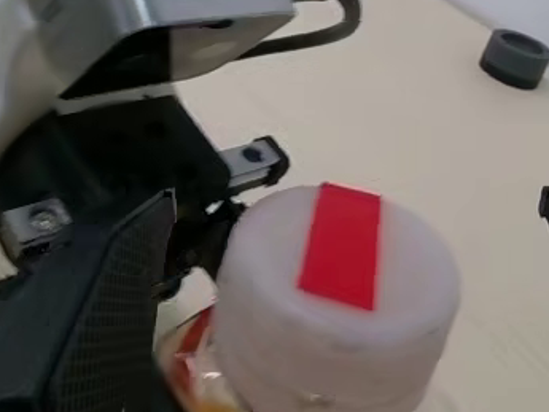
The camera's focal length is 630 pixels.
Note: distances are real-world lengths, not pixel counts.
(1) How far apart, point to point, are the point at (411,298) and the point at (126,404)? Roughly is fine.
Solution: Around 42mm.
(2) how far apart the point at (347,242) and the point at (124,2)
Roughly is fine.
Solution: Approximately 53mm.
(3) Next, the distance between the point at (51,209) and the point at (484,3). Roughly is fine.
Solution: About 644mm, straight-line.
